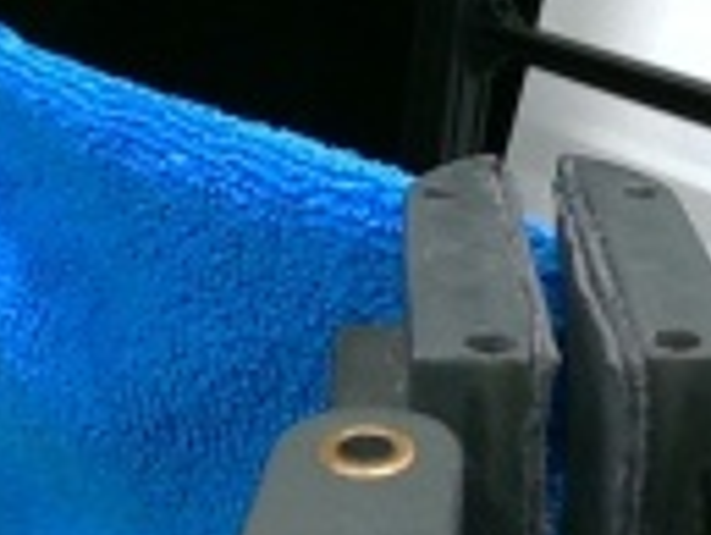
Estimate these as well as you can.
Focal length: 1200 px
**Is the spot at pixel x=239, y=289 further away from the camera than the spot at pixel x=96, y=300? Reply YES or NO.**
NO

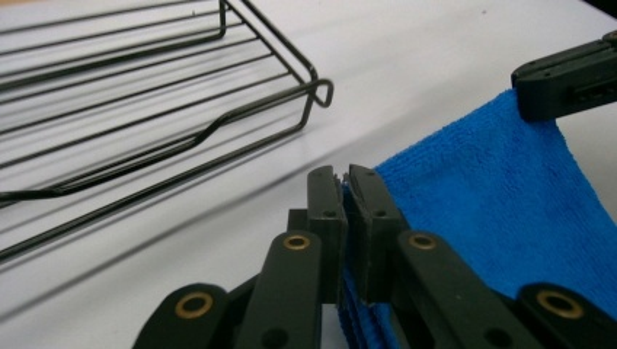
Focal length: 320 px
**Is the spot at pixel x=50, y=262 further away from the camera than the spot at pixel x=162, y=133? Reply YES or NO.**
NO

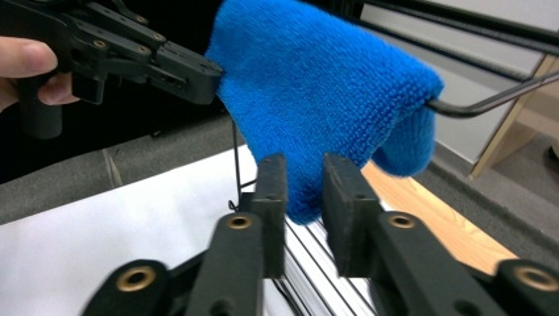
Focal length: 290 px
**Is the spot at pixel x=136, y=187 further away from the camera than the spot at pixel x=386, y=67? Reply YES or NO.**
YES

